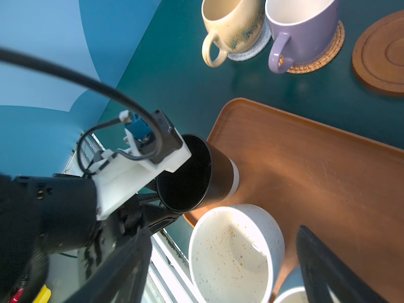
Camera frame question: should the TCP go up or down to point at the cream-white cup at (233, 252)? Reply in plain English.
In the camera picture, the vertical way to aim at the cream-white cup at (233, 252) is down.
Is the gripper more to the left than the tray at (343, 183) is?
yes
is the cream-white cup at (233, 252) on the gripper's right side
yes
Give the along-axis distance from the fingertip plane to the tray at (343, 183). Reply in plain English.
The remaining forward travel before the fingers are even with the tray at (343, 183) is 10.2 centimeters.
